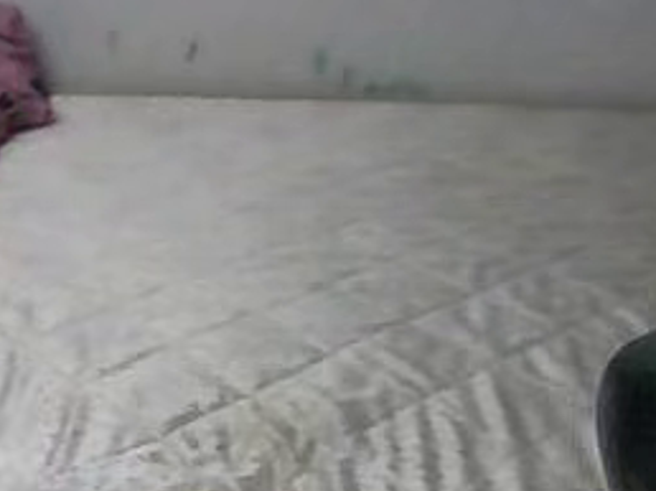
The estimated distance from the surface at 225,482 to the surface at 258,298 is 26.7 cm.
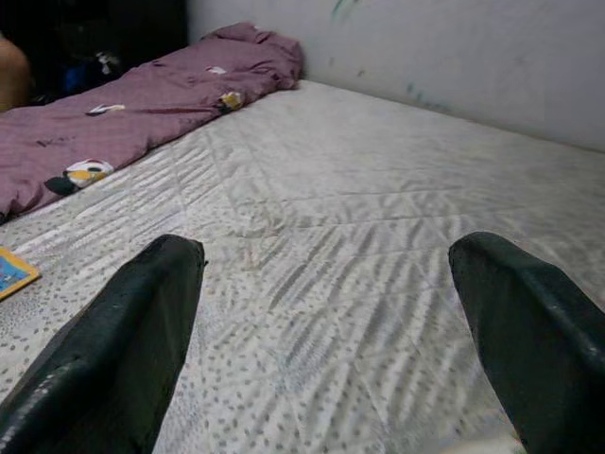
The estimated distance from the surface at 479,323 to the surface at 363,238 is 61.2 cm.
